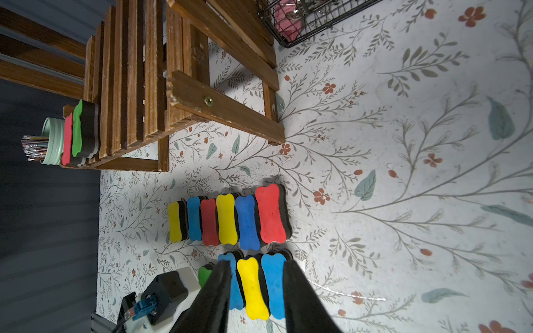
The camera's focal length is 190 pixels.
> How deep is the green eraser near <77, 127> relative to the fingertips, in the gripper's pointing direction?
182 mm
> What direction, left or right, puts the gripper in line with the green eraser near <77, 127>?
left
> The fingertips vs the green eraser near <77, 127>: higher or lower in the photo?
lower
